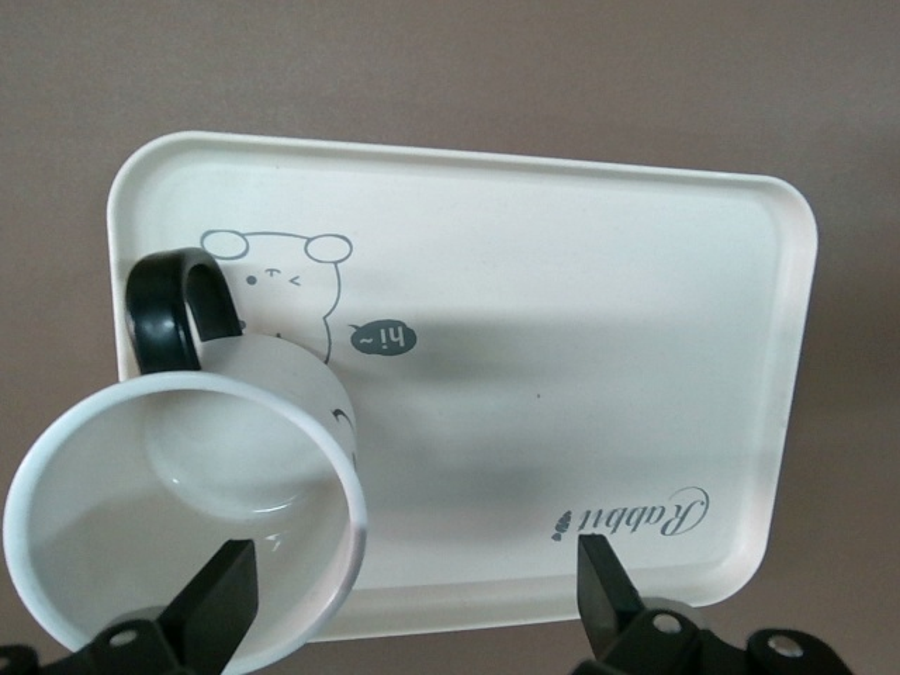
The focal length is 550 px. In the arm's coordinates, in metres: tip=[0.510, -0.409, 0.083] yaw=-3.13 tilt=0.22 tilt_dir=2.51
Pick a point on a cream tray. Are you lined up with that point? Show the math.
Cream tray: pixel (564, 310)
Spot straight below the gripper: (397, 440)
Error right in the image ≈ 0.079 m
Error up in the image ≈ 0.055 m
Image right, in the arm's axes = (cos(yaw), sin(yaw)) = (cos(-3.13), sin(-3.13)) = (-1.000, -0.012)
Image up, in the arm's axes = (-sin(yaw), cos(yaw)) = (0.012, -1.000)
Move = error right * image right + error up * image up = 0.079 * (-1.000, -0.012) + 0.055 * (0.012, -1.000) = (-0.078, -0.056) m
New position = tip + move = (0.510, -0.409) + (-0.078, -0.056) = (0.432, -0.465) m
Length of the move = sqrt((-0.078)^2 + (-0.056)^2) = 0.096 m
Lined up (within 0.02 m)? 0.096 >= 0.02, so no
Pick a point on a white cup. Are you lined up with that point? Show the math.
White cup: pixel (183, 522)
Spot straight below the gripper: (397, 440)
Error right in the image ≈ -0.086 m
Error up in the image ≈ -0.015 m
Image right, in the arm's axes = (cos(yaw), sin(yaw)) = (cos(-3.13), sin(-3.13)) = (-1.000, -0.012)
Image up, in the arm's axes = (-sin(yaw), cos(yaw)) = (0.012, -1.000)
Move = error right * image right + error up * image up = -0.086 * (-1.000, -0.012) + (-0.015) * (0.012, -1.000) = (0.086, 0.016) m
New position = tip + move = (0.510, -0.409) + (0.086, 0.016) = (0.596, -0.393) m
Length of the move = sqrt(0.086^2 + 0.016^2) = 0.087 m
Lined up (within 0.02 m)? 0.087 >= 0.02, so no
